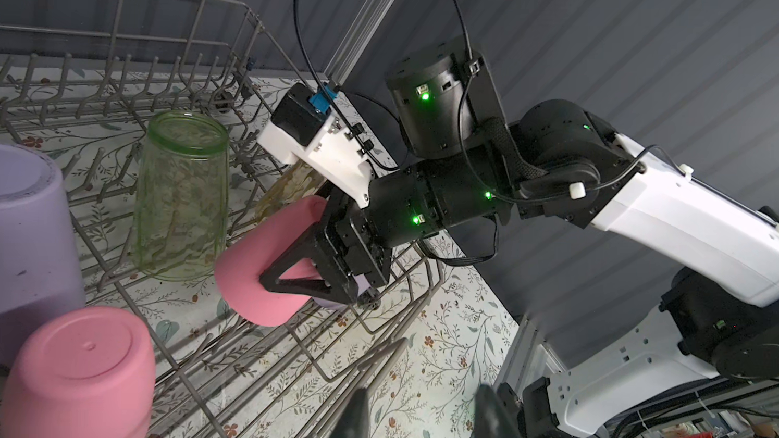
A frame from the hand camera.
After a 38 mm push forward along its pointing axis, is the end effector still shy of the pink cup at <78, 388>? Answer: yes
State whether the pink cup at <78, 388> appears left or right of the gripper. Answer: left
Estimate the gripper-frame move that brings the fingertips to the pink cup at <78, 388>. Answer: left by 193 mm, down by 88 mm, forward by 70 mm
